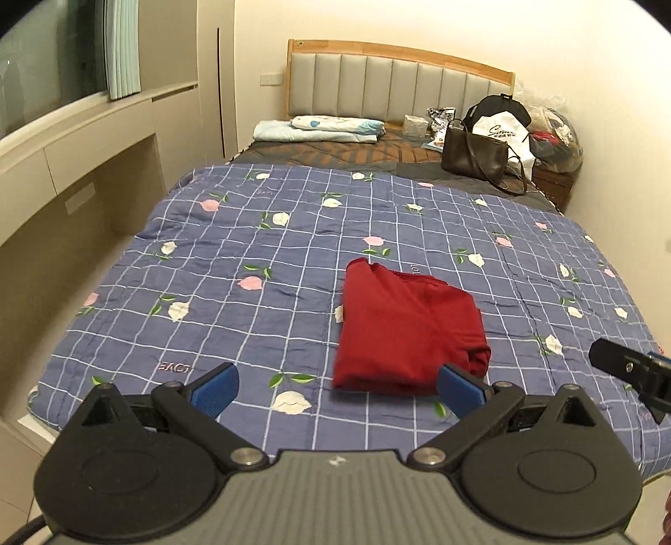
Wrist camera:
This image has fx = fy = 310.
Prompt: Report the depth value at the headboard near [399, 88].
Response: Looks like 165 centimeters.

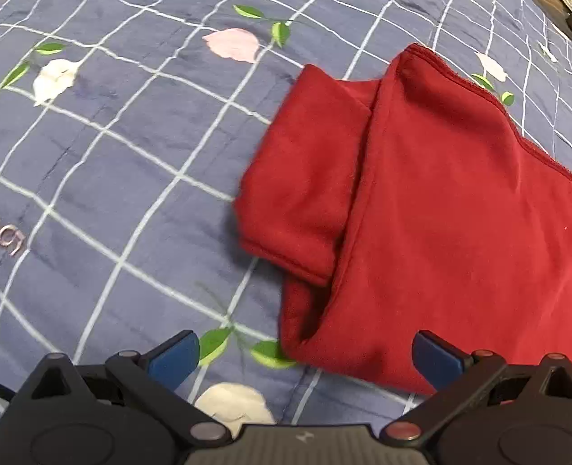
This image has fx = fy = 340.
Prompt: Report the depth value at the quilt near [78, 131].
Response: Looks like 21 centimeters.

